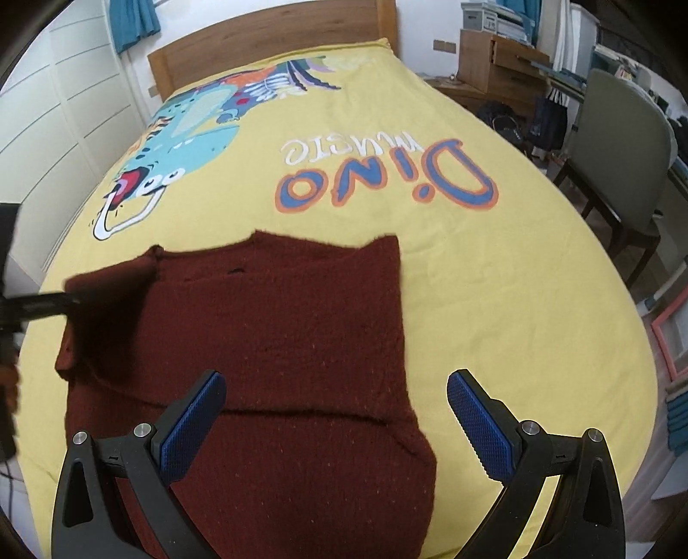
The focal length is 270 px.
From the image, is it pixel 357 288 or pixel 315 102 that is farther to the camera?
pixel 315 102

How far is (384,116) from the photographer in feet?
1.86

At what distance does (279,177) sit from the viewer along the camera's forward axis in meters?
0.42

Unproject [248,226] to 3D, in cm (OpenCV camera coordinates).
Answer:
(-12.8, -9.4, 35.2)

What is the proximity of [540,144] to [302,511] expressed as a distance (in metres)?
1.87

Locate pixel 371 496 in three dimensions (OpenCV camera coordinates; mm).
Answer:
(26, 163, 166)

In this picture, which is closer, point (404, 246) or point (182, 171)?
point (404, 246)

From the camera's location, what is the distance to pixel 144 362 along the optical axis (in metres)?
0.25

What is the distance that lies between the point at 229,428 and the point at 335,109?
2.507 feet

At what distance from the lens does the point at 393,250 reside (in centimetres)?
26.2

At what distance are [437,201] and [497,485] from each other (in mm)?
356

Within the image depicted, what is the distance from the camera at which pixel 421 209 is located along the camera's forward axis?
0.34m

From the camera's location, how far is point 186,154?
57.8cm

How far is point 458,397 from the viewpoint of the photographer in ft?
0.31

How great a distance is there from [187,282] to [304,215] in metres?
0.18

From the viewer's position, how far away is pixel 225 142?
0.57 meters

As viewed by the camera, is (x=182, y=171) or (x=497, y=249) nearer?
(x=497, y=249)

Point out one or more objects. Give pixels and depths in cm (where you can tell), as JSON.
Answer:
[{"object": "chair", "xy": [624, 151]}, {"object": "yellow bedspread", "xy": [495, 267], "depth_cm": 27.9}, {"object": "dark red knitted sweater", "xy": [280, 327], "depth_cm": 25.3}, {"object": "lifted sleeve", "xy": [108, 293]}, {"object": "wooden headboard", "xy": [267, 43]}]
